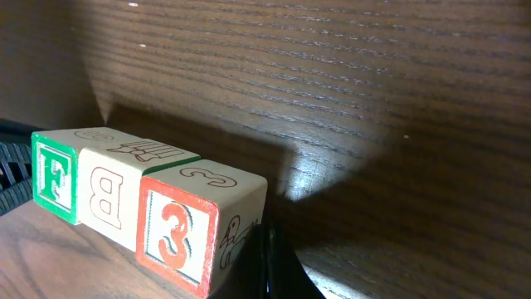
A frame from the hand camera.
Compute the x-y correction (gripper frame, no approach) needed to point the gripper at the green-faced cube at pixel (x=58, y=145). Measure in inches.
Left: 2.9 in, then up: 1.3 in

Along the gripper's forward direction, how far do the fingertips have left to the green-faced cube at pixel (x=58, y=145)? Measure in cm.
1.5 cm

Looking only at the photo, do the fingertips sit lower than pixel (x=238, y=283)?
No

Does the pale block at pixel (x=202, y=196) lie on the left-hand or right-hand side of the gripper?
Left

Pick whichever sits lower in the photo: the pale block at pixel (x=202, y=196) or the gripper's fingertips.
The gripper's fingertips

